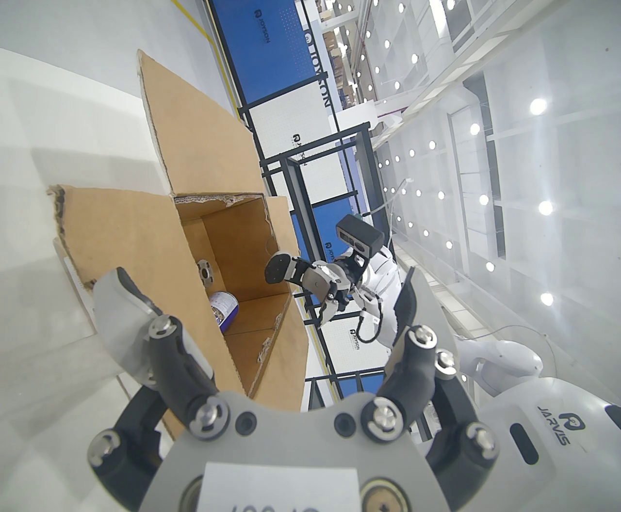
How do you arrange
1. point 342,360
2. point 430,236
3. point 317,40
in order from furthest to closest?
point 430,236 > point 342,360 > point 317,40

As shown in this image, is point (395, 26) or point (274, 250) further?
point (395, 26)

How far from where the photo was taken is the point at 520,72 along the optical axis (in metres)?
3.054

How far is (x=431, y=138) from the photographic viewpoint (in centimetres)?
525.3

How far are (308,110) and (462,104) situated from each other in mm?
3559

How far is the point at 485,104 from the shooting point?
12.582 feet

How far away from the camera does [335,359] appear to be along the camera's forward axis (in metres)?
3.851

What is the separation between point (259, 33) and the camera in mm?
2608

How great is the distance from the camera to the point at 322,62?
264.2 centimetres

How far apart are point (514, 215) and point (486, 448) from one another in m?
5.658

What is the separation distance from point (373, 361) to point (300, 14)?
4832mm

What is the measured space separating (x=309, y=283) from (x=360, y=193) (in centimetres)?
302.1

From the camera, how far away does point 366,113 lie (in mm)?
4265

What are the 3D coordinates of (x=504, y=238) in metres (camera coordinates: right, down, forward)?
(4.128, -0.441, 4.417)

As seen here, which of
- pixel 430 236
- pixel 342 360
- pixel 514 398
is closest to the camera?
pixel 514 398

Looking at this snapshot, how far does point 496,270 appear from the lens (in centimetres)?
483.0

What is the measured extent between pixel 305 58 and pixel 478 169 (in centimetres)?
399.3

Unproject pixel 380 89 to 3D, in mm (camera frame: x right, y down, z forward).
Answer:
(1830, -3757, 4937)

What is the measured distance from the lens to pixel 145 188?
0.384 metres

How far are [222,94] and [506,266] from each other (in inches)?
230.45

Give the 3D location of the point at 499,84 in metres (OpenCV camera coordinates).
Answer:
(3.297, -2.863, 3.436)

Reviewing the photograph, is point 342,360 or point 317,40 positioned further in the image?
point 342,360
